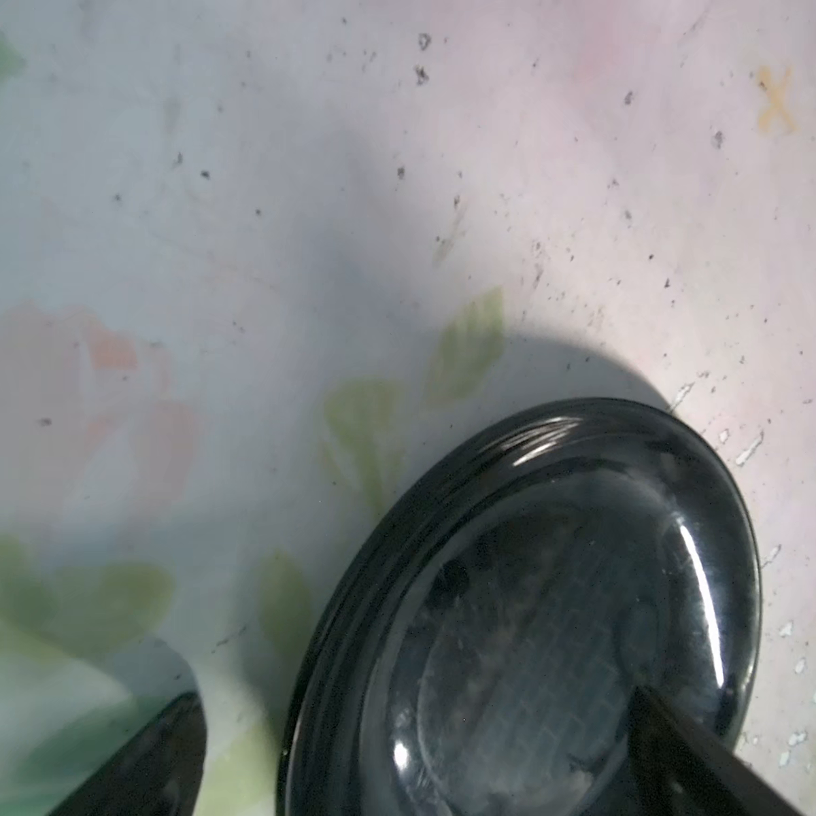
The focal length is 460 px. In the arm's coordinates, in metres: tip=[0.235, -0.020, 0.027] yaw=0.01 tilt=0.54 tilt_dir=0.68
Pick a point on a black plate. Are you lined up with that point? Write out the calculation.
Black plate: at (552, 579)
Where the gripper would land: (397, 690)
Offset right in the image ~ 0.043 m
Offset up in the image ~ 0.016 m
Image right, in the arm's axes = (cos(yaw), sin(yaw)) = (cos(0.01), sin(0.01)) = (1.000, 0.010)
Image up, in the arm's axes = (-sin(yaw), cos(yaw)) = (-0.010, 1.000)
Move = offset right * image right + offset up * image up = 0.043 * (1.000, 0.010) + 0.016 * (-0.010, 1.000) = (0.043, 0.016) m
Goal = tip + move = (0.235, -0.020) + (0.043, 0.016) = (0.278, -0.004) m
Distance to move = sqrt(0.043**2 + 0.016**2) = 0.046 m
Lined up (within 0.02 m)? 0.046 >= 0.02, so no
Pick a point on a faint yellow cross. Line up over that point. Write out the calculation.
Faint yellow cross: at (774, 89)
Where the gripper would land: (397, 690)
Offset right in the image ~ 0.136 m
Offset up in the image ~ 0.149 m
Image right, in the arm's axes = (cos(yaw), sin(yaw)) = (cos(0.01), sin(0.01)) = (1.000, 0.010)
Image up, in the arm's axes = (-sin(yaw), cos(yaw)) = (-0.010, 1.000)
Move = offset right * image right + offset up * image up = 0.136 * (1.000, 0.010) + 0.149 * (-0.010, 1.000) = (0.135, 0.150) m
Goal = tip + move = (0.235, -0.020) + (0.135, 0.150) = (0.370, 0.130) m
Distance to move = sqrt(0.135**2 + 0.150**2) = 0.202 m
Lined up before moving (within 0.02 m)? 0.202 >= 0.02, so no
